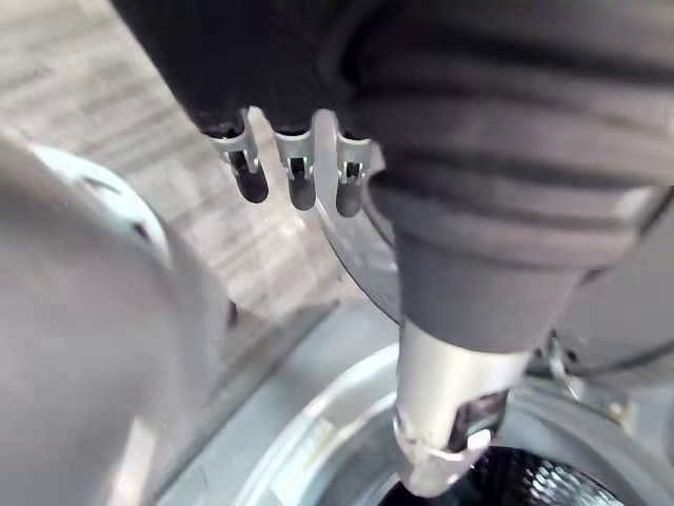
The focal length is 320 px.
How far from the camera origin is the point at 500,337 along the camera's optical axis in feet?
0.212

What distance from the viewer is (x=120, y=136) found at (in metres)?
0.570

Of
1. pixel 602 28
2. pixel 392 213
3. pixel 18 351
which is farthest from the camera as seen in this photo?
pixel 18 351

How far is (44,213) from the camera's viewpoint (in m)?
0.152

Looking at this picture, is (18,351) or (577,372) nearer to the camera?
(18,351)

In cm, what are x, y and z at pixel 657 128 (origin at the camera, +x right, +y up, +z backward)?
(4.4, 1.9, -4.4)

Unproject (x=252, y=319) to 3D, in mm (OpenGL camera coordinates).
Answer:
(-186, -115, -646)

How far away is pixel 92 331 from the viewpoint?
15.3cm

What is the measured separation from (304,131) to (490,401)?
0.392 ft

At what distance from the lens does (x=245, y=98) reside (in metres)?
0.072

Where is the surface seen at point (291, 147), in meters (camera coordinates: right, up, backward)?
(-0.024, 0.053, -0.146)

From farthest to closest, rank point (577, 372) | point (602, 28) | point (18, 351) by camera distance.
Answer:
point (577, 372) > point (18, 351) > point (602, 28)

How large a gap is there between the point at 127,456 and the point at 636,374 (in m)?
0.299

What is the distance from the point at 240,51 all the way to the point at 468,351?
0.249ft

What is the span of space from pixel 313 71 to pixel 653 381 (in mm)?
264

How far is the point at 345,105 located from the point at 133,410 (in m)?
0.188

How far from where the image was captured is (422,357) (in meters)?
0.072

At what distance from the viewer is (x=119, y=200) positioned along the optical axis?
0.681 feet

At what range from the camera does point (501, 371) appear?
7.1 cm

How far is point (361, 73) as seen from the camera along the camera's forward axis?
5.2cm

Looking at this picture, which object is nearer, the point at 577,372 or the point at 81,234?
the point at 81,234

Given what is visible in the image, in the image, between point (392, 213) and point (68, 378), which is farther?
point (68, 378)
